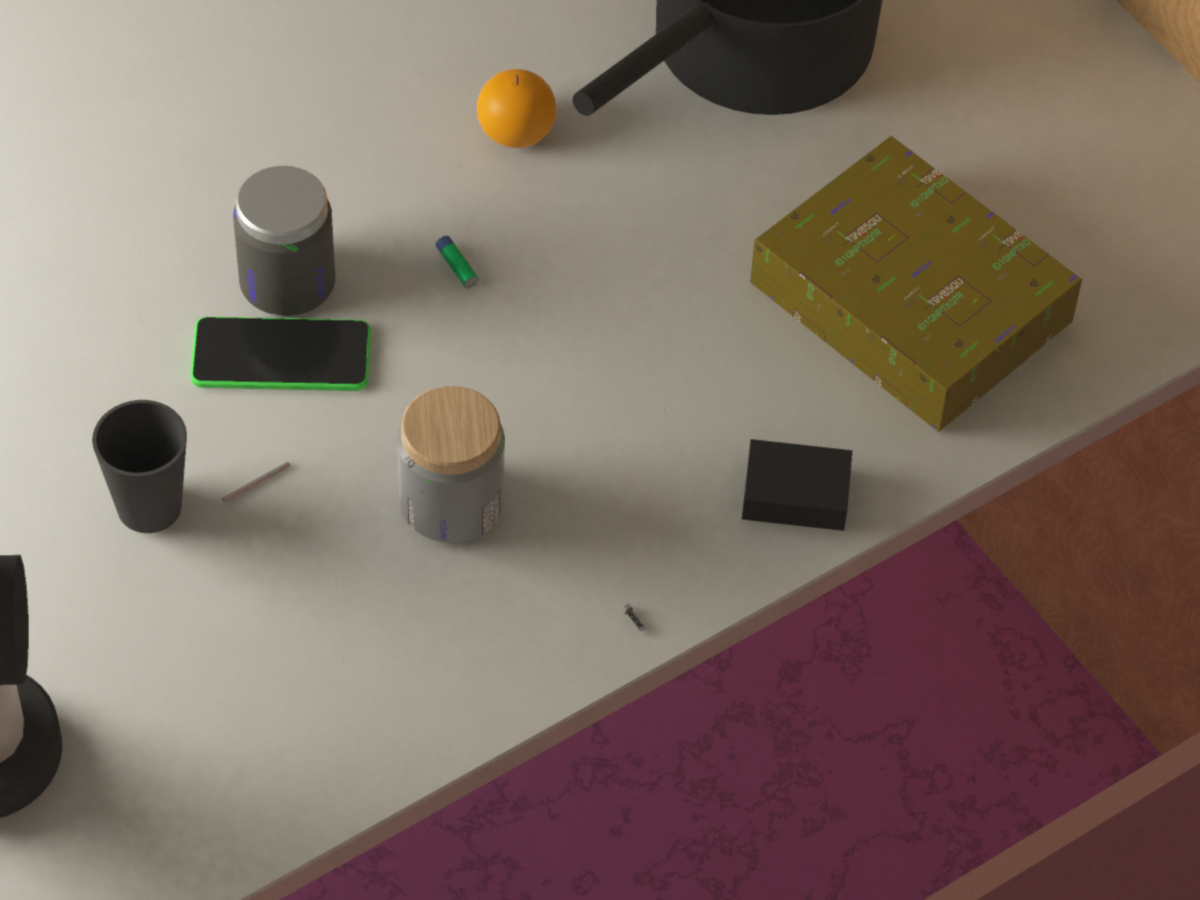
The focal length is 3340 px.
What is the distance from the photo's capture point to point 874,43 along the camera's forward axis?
2.928 meters

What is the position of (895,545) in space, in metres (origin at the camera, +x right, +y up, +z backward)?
(0.235, -0.076, -2.650)

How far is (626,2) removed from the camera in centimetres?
296.5

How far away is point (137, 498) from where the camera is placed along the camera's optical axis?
256.7 centimetres

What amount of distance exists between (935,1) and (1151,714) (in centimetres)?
93.5

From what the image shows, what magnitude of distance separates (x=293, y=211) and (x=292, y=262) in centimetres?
4.2

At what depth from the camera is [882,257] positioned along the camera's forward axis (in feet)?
8.950

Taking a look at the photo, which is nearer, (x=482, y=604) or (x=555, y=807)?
(x=482, y=604)

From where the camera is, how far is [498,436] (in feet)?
8.377

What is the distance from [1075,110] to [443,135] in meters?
0.550

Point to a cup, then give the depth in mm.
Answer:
[143,462], 2626 mm

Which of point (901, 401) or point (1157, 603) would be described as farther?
point (1157, 603)

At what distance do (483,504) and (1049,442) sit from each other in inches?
18.43

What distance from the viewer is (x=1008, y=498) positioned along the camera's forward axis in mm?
3607

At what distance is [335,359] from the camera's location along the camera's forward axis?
8.901ft

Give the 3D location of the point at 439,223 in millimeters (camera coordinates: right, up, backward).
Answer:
(-135, 191, -2810)

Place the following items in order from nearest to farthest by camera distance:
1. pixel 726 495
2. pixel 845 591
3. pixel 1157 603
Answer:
pixel 726 495 < pixel 1157 603 < pixel 845 591

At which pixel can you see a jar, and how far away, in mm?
(451, 464), 2536 mm

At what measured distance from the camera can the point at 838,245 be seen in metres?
2.734
